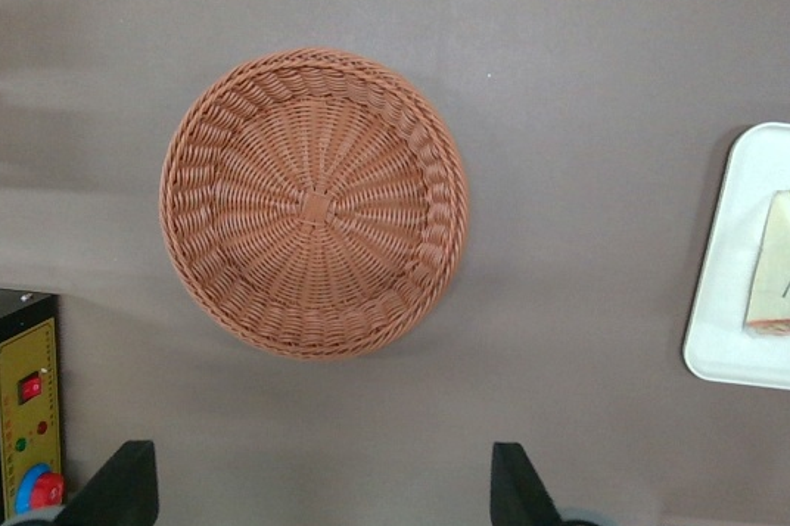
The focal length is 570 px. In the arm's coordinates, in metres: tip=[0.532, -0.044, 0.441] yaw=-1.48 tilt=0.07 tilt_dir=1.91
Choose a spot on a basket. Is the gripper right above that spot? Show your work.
Basket: at (314, 202)
Going straight down, the gripper lands at: (385, 243)
Error right in the image ≈ -0.071 m
Error up in the image ≈ 0.042 m
Image right, in the arm's axes = (cos(yaw), sin(yaw)) = (cos(-1.48), sin(-1.48)) = (0.091, -0.996)
Image up, in the arm's axes = (-sin(yaw), cos(yaw)) = (0.996, 0.091)
Move = error right × image right + error up × image up = -0.071 × (0.091, -0.996) + 0.042 × (0.996, 0.091) = (0.035, 0.075) m
New position = tip + move = (0.532, -0.044) + (0.035, 0.075) = (0.567, 0.031) m
Length of the move = √(0.035² + 0.075²) = 0.083 m
Lined up (within 0.02 m)? 0.083 ≥ 0.02, so no
